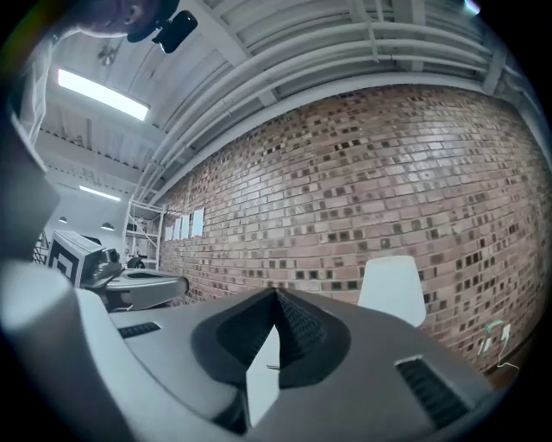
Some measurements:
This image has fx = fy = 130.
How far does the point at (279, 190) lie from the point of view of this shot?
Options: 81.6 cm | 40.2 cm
81.6 cm
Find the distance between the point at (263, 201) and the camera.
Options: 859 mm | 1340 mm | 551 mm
859 mm
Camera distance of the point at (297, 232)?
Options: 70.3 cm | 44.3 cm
70.3 cm
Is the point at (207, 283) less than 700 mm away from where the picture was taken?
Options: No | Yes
No
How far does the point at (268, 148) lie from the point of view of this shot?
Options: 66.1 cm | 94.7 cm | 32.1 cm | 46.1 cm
94.7 cm
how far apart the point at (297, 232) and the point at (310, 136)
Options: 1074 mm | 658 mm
658 mm
